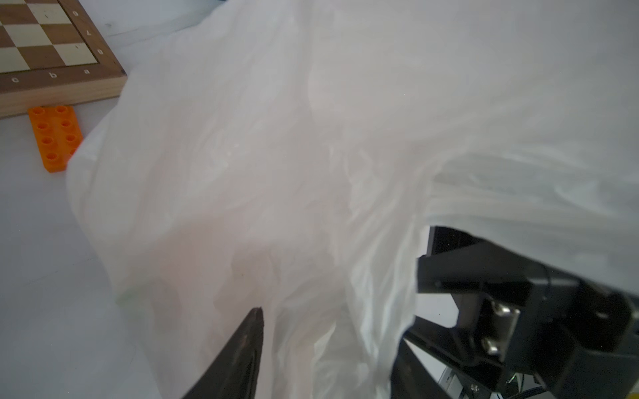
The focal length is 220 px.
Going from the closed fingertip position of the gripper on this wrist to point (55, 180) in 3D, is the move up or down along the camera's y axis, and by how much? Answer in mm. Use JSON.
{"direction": "up", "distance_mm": 63}

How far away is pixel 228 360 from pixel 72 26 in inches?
14.54

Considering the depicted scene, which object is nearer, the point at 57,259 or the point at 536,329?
the point at 536,329

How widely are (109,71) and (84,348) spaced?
0.255 meters

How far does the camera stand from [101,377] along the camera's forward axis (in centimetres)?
18.5

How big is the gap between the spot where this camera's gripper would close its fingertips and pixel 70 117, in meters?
0.314

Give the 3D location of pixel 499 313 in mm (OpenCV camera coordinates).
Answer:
(80, 49, 98)

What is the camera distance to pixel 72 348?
18.3cm

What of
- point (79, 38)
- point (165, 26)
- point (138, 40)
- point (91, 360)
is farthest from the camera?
point (165, 26)

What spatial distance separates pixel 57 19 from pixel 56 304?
10.76 inches

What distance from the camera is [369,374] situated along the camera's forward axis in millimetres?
82

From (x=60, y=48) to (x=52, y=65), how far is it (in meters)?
0.024

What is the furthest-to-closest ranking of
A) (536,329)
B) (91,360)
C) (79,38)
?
1. (79,38)
2. (91,360)
3. (536,329)

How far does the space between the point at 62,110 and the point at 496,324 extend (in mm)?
390

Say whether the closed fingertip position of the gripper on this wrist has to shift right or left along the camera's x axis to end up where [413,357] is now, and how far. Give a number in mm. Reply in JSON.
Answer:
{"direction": "right", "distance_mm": 30}

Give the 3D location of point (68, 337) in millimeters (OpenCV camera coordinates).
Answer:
(-204, 111, 184)

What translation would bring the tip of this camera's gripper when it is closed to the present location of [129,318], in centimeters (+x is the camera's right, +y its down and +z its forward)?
(-16.7, 5.4, 10.6)

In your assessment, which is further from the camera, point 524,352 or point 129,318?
point 129,318

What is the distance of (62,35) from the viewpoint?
23.5cm

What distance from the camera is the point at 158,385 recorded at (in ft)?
0.646

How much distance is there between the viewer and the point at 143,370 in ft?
0.645

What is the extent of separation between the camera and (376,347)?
0.266ft

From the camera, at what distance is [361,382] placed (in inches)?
3.35

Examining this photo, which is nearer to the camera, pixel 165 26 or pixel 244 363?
pixel 244 363

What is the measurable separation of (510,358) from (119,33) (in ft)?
1.577

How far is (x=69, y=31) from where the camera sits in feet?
0.787

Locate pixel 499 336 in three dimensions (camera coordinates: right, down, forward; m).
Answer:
(0.081, 0.060, 0.099)
